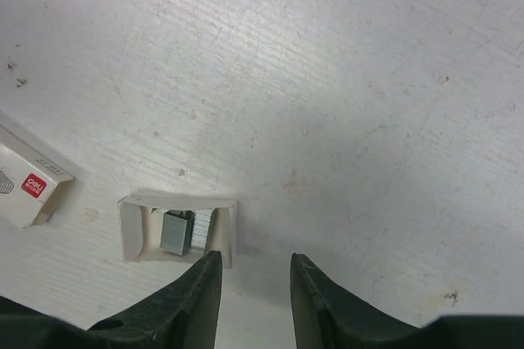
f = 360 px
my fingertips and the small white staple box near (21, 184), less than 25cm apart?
Yes.

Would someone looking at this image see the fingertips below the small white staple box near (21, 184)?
Yes.

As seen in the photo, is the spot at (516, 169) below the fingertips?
No.

